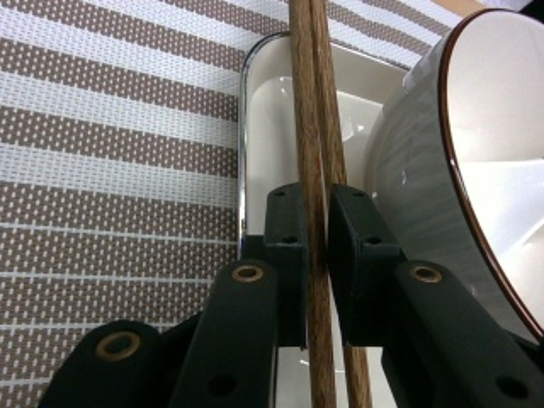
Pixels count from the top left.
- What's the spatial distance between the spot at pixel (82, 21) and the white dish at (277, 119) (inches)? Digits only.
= 2.9
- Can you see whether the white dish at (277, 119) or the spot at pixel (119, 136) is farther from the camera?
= white dish at (277, 119)
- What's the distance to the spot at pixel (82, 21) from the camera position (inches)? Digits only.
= 4.8
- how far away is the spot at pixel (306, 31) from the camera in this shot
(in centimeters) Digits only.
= 12.1
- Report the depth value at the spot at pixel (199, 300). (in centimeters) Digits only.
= 11.1
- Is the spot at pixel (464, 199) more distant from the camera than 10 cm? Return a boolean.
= False
